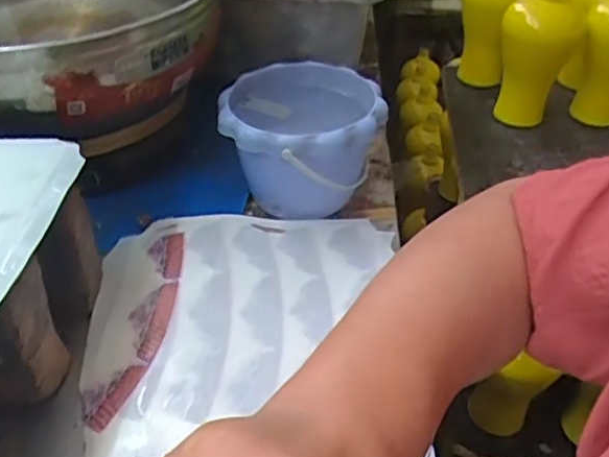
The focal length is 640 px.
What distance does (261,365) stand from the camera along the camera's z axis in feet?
1.68

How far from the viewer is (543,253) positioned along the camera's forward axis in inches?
13.02

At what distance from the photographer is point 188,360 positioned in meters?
0.51

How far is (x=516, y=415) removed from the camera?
2.619 ft

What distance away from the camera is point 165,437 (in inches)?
17.73

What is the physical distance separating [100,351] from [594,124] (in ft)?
2.70

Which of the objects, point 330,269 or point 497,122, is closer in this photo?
point 330,269

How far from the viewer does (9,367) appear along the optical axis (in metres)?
0.45

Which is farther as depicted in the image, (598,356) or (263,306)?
(263,306)

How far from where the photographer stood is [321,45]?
0.87m

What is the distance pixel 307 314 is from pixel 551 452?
1.466 feet

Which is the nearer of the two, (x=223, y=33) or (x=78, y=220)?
(x=78, y=220)

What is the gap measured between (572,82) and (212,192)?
0.65m

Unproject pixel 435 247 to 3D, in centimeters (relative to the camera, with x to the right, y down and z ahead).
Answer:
(6.9, 1.0, 34.0)

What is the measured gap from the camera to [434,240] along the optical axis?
0.35 meters

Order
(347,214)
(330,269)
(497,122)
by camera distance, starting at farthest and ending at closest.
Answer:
1. (497,122)
2. (347,214)
3. (330,269)

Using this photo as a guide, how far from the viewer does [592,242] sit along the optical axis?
304 mm

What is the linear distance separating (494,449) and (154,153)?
55.7cm

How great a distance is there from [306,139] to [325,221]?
11.4 cm

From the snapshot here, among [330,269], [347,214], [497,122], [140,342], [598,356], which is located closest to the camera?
[598,356]

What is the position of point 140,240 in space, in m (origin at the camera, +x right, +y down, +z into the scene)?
(-0.158, 0.012, 0.612)

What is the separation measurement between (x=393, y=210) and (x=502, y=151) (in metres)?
0.33

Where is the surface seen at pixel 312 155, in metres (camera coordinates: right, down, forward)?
(0.007, -0.064, 0.566)
